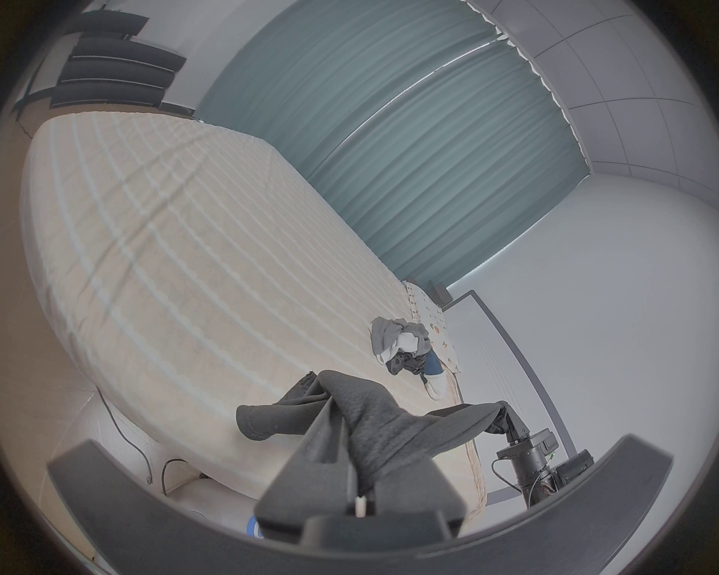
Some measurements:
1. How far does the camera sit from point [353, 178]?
It's 1564 millimetres away.
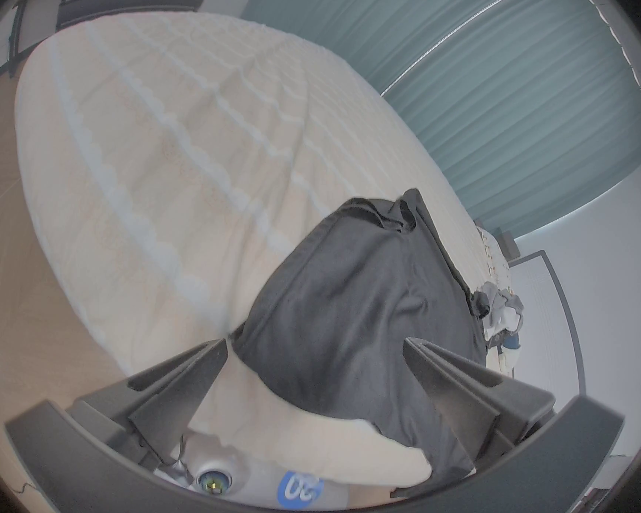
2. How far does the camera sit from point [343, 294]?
It's 174 millimetres away.
